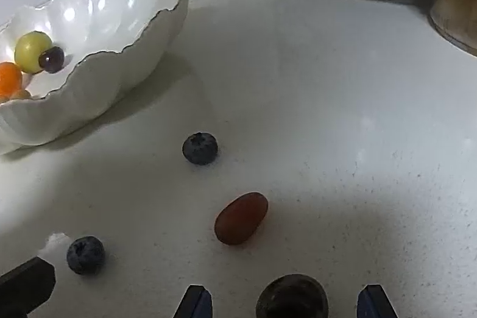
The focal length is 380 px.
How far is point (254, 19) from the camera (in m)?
0.375
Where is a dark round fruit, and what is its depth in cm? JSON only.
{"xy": [290, 306], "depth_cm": 14.6}
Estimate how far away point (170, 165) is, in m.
0.234
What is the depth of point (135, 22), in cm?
35.1
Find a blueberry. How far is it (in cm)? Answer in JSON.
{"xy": [84, 257], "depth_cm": 17.4}
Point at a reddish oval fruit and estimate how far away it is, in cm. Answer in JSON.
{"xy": [240, 218], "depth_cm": 18.6}
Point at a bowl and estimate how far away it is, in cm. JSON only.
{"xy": [114, 28], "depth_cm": 36.3}
